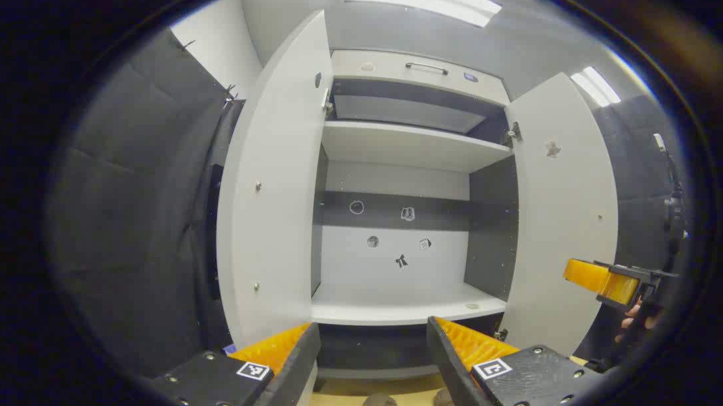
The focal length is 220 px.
open shoe cabinet (x, y)	(x=400, y=301)
